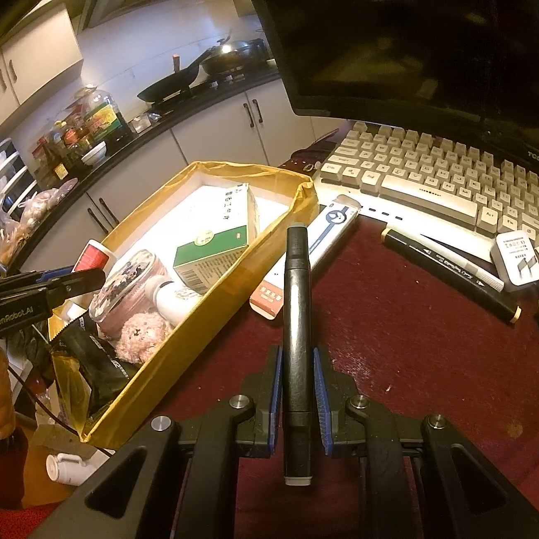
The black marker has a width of 0.014 m.
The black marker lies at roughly 0.123 m from the camera.
